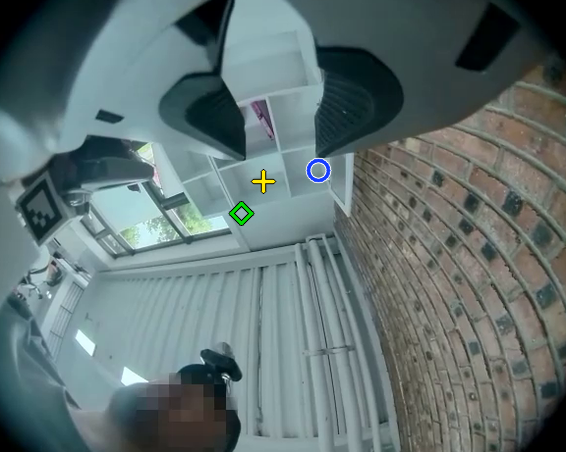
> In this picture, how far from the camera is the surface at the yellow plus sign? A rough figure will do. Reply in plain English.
As far as I can tell, the surface at the yellow plus sign is 1.15m from the camera.
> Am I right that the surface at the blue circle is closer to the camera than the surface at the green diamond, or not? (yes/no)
yes
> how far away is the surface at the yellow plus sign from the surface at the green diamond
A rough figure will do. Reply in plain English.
In the real scene, the surface at the green diamond and the surface at the yellow plus sign are separated by 0.48m, point to point.
